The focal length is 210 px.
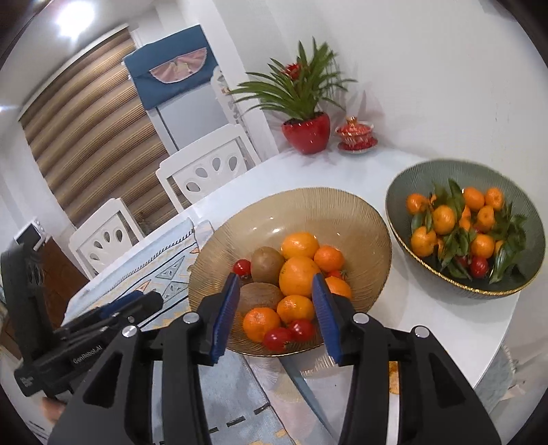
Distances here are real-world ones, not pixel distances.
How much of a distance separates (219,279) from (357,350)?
0.280 meters

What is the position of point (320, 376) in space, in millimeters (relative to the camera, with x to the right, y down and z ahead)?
(51, 166, 188)

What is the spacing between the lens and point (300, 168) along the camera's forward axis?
1.933ft

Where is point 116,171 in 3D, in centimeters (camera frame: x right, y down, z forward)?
(-136.1, -47.2, 141.6)

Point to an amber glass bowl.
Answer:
[291,199]

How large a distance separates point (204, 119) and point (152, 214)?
3.643 ft

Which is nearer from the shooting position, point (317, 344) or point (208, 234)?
point (317, 344)

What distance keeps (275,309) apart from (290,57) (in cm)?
79.2

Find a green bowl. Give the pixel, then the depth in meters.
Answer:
(404, 192), 0.281 meters

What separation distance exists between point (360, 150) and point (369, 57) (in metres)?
0.266

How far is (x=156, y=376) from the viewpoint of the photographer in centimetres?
22.2

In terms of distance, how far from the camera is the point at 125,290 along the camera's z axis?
40.3 cm

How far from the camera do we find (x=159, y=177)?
0.672 metres

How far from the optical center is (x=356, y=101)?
0.515m

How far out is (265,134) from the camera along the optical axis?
0.745 metres

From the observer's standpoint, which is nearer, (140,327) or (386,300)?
(386,300)

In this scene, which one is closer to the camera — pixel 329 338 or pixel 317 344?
pixel 329 338

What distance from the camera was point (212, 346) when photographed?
0.222ft

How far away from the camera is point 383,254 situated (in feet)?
0.712
